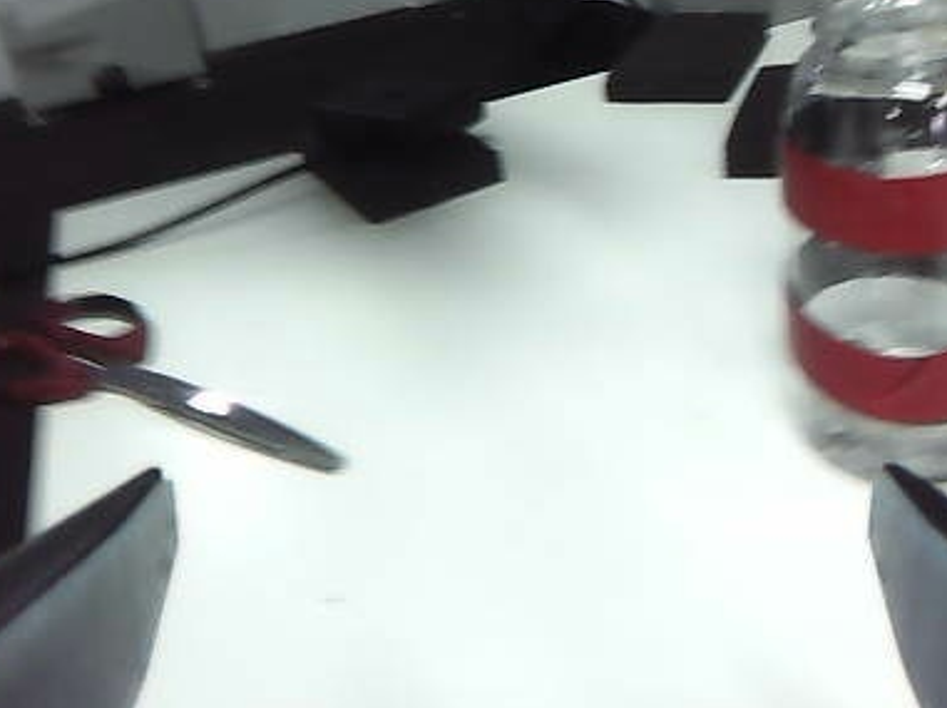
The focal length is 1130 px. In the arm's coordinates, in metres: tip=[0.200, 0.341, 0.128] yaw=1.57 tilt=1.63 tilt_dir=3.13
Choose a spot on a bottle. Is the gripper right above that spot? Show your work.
Bottle: at (913, 115)
Where the gripper would land: below the image
Offset right in the image ≈ 0.096 m
Offset up in the image ≈ 0.170 m
Image right, in the arm's axes = (cos(yaw), sin(yaw)) = (cos(1.57), sin(1.57)) = (0.001, 1.000)
Image up, in the arm's axes = (-sin(yaw), cos(yaw)) = (-1.000, 0.001)
Move = offset right × image right + offset up × image up = 0.096 × (0.001, 1.000) + 0.170 × (-1.000, 0.001) = (-0.170, 0.096) m
Goal = tip + move = (0.200, 0.341) + (-0.170, 0.096) = (0.030, 0.437) m
Length of the move = √((-0.170)² + 0.096²) = 0.195 m
Lined up (within 0.02 m)? 0.195 ≥ 0.02, so no
